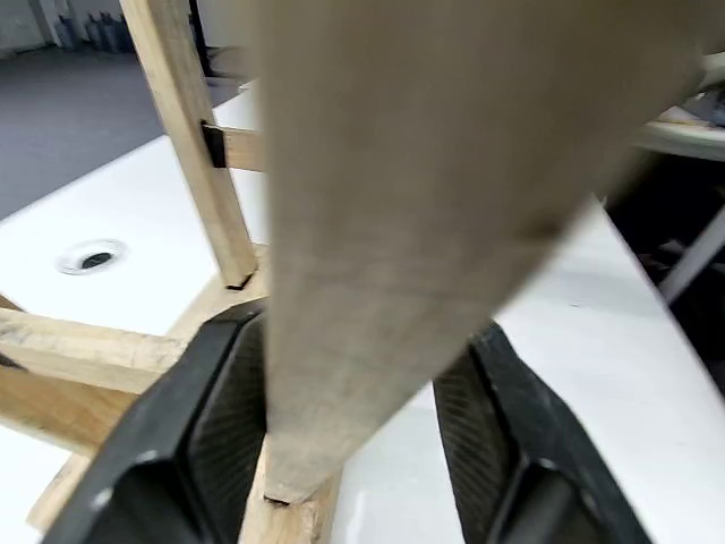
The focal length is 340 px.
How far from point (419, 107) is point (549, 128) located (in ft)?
0.038

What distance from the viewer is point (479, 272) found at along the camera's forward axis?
0.140 ft

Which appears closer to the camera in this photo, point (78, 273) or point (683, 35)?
point (683, 35)

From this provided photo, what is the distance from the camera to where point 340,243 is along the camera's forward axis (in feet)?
0.138

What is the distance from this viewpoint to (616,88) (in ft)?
0.091

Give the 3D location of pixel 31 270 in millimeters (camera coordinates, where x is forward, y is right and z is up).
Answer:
(319, -311, 19)

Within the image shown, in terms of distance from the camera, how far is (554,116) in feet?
0.096

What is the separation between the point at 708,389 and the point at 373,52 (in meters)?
0.406

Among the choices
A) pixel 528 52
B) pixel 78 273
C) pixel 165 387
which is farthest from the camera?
pixel 78 273

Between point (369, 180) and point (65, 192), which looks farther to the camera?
point (65, 192)

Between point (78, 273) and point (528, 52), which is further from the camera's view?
point (78, 273)

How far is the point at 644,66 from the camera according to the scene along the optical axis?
0.027 m

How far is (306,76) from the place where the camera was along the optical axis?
0.030 m

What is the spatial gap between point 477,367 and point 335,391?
0.027m

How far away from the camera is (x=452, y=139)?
0.030 metres

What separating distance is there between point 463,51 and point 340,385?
53 millimetres

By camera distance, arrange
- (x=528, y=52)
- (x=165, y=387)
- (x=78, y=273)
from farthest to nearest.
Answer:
(x=78, y=273), (x=165, y=387), (x=528, y=52)

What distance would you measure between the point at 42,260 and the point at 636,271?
0.646 meters

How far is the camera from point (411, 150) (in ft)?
0.105

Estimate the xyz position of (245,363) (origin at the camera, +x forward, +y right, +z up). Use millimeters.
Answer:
(68, -23, -14)

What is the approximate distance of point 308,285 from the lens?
48 millimetres

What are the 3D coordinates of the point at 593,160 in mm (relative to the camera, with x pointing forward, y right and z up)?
(32, 22, 12)
